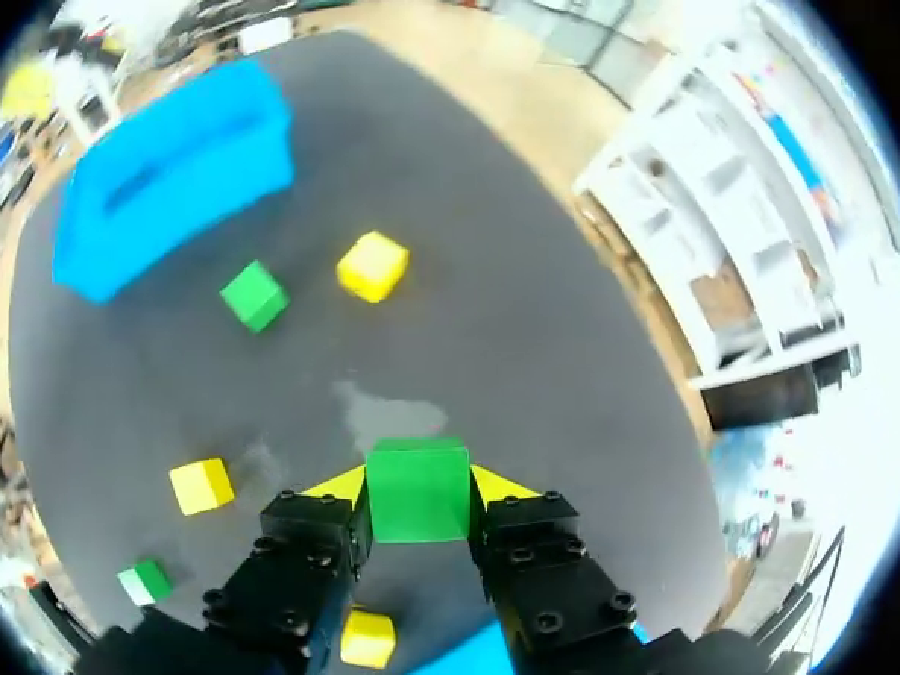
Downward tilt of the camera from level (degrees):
70
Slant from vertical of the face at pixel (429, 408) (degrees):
90
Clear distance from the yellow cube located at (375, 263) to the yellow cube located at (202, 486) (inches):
5.8
